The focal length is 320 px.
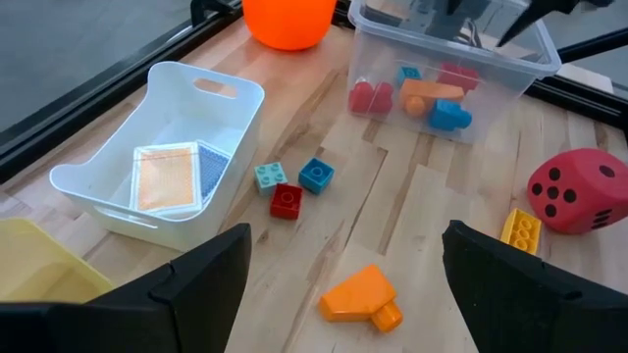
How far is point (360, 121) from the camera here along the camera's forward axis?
1.570 ft

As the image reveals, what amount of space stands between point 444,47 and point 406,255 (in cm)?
23.6

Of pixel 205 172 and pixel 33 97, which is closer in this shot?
pixel 205 172

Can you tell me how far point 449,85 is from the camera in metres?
0.399

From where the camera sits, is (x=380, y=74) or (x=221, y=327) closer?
(x=221, y=327)

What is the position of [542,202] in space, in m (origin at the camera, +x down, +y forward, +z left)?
(0.030, 0.410, -0.294)

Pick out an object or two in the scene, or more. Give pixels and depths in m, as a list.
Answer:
- pink-red die (579,191): 0.364 m

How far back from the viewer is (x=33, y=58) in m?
1.777

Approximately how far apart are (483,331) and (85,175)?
0.346 meters

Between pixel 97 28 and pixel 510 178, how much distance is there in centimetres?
250.4

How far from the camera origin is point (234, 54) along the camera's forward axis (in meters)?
0.535

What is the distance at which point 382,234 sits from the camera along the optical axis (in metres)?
0.367

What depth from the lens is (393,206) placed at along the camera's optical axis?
15.48 inches

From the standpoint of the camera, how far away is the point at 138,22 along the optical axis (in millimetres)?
2145

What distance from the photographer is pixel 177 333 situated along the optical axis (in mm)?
61

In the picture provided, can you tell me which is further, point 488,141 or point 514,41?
point 488,141

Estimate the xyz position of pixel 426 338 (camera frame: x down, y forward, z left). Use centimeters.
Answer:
(15.4, 30.5, -10.6)

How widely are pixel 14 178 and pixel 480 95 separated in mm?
552
